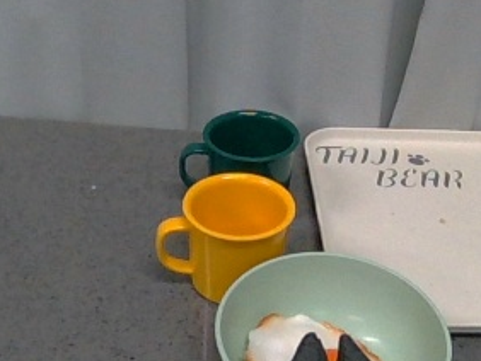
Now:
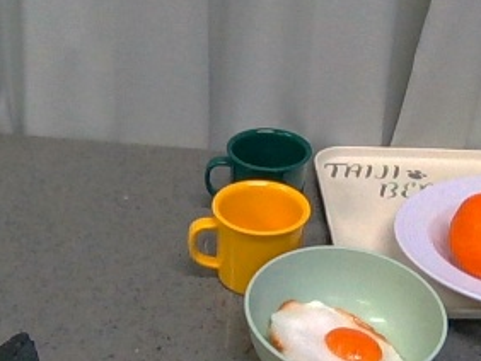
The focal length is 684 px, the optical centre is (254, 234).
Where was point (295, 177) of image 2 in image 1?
[281, 167]
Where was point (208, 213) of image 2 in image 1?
[180, 212]
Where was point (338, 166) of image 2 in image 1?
[331, 149]
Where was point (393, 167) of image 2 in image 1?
[392, 151]
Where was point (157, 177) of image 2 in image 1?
[129, 164]
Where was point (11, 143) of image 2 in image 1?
out of view
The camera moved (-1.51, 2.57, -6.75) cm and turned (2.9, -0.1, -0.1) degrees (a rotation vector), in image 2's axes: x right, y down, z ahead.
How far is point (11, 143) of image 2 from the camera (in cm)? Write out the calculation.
Match in image 1: out of view, so can't triangulate
Estimated depth ≈ 75.2 cm
